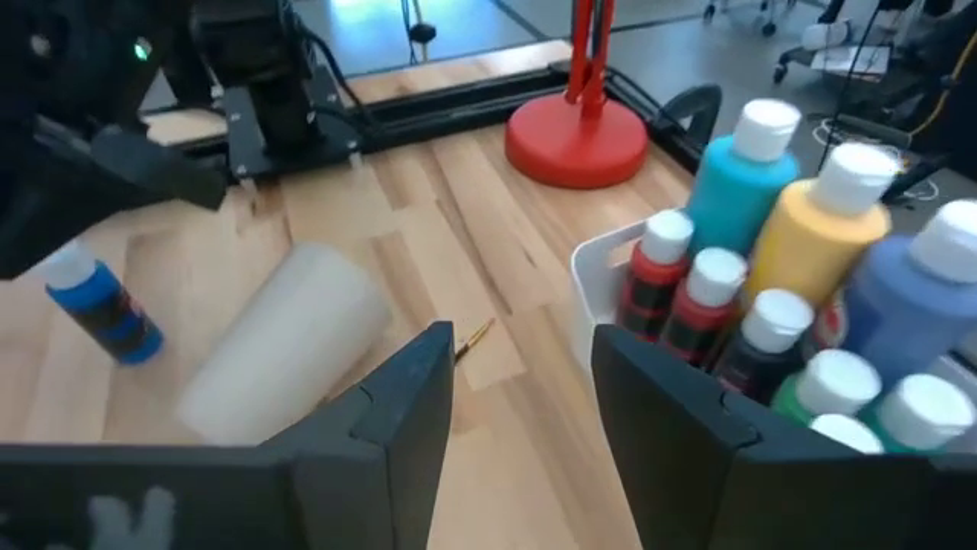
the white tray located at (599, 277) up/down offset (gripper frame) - 6.1 cm down
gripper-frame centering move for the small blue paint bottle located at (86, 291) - 25.6 cm to the left, 5.8 cm down
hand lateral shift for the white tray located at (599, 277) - 6.6 cm to the right
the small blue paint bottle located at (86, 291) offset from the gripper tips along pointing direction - 18.3 cm
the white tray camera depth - 33.3 cm
